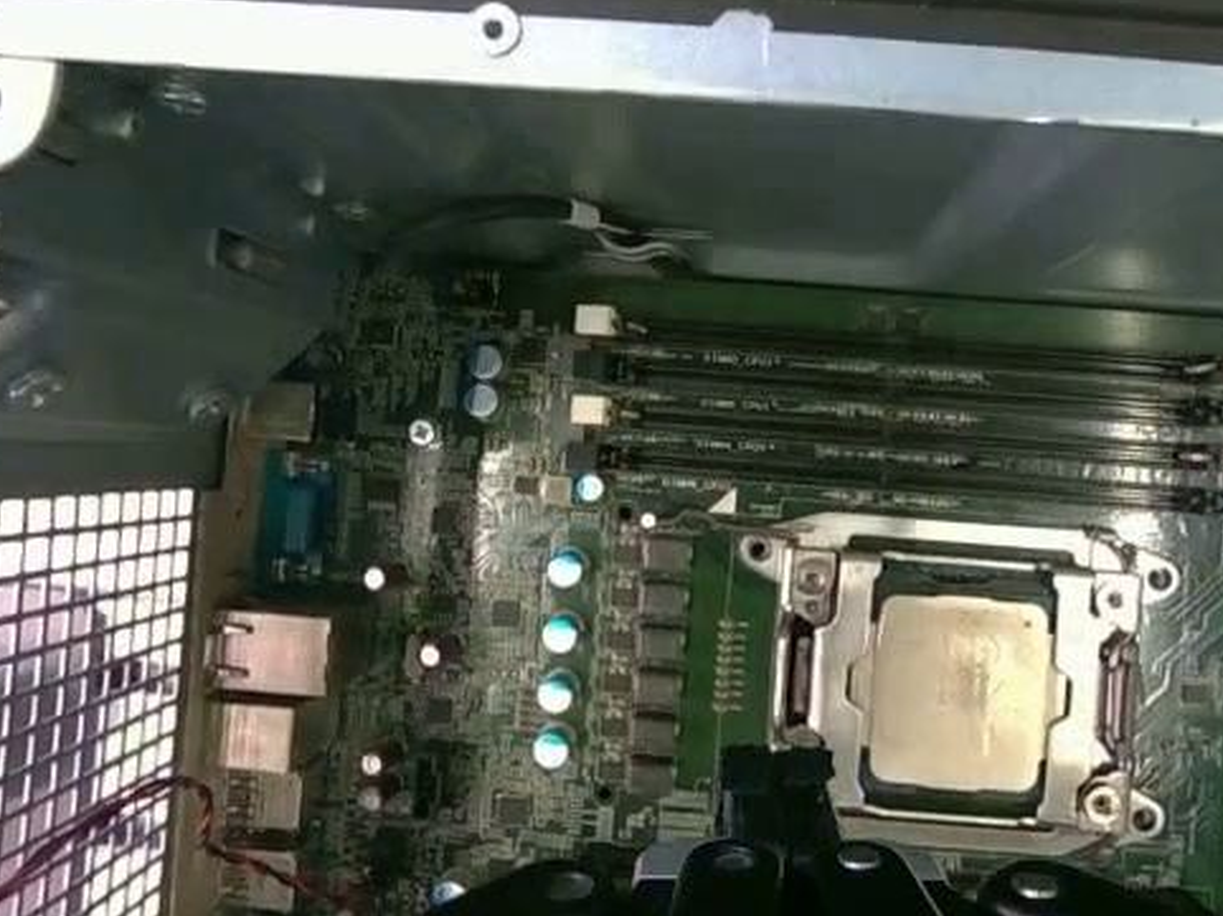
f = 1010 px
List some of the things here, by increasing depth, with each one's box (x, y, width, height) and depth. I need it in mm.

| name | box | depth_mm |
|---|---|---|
| black cable | [391, 193, 190, 61] | 209 |
| silver CPU processor | [738, 513, 442, 342] | 228 |

